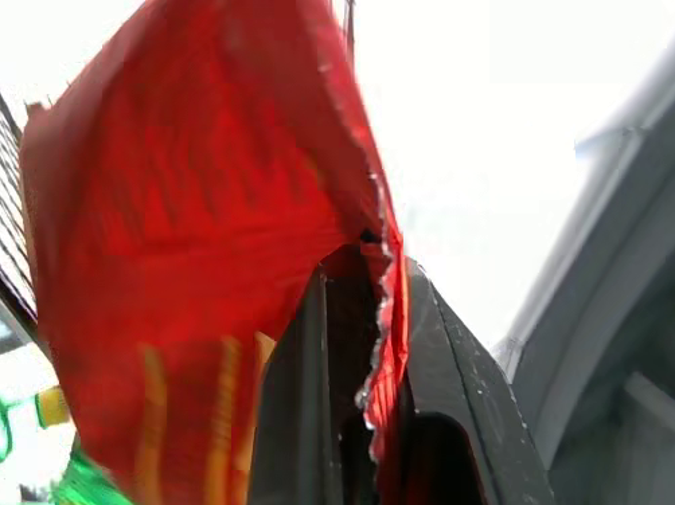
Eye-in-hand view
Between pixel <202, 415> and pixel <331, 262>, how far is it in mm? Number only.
61

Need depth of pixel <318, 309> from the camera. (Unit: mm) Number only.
76

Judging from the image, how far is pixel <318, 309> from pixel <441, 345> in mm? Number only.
18

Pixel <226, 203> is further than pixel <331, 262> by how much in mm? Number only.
36

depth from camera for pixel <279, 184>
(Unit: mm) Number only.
108

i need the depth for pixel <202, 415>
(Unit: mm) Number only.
120

